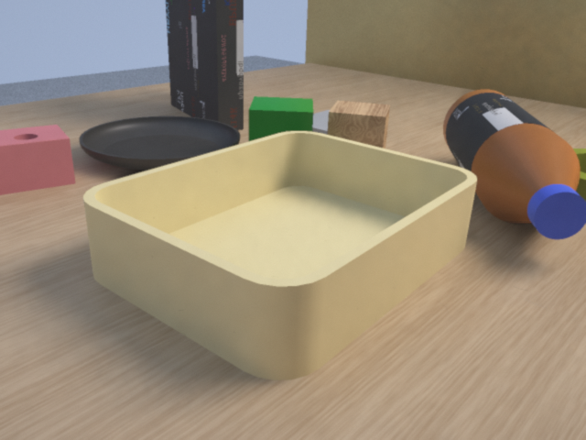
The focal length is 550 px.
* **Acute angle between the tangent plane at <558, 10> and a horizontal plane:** 90 degrees
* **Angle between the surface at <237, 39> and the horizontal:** 90 degrees
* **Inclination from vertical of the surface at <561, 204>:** 0 degrees
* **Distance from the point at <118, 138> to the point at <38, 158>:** 0.126 meters
